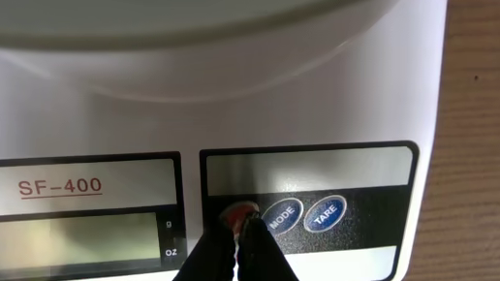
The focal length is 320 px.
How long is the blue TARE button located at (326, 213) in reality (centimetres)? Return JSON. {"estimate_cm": 1.5}
